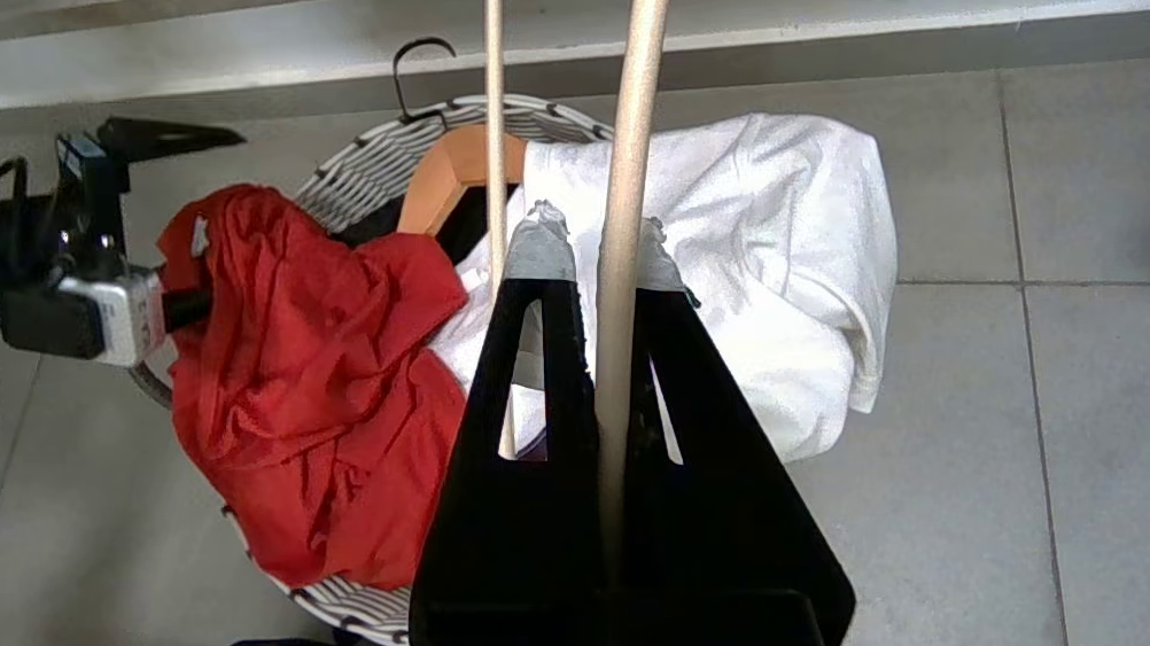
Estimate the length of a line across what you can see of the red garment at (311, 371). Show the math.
Actual size ≈ 21.6 cm
Edges: (309, 583), (313, 221)
Size in the image = √((313 - 309)² + (583 - 221)²) = 362 px
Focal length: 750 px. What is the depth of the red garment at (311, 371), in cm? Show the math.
Distance = focal length × actual size / size in the image = 750 × 21.6 / 362 = 44.8 cm
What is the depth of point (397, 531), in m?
0.425
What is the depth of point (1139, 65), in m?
0.739
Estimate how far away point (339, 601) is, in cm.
46.4
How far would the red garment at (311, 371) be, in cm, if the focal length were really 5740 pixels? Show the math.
Distance = focal length × actual size / size in the image = 5740 × 21.6 / 362 = 342.5 cm
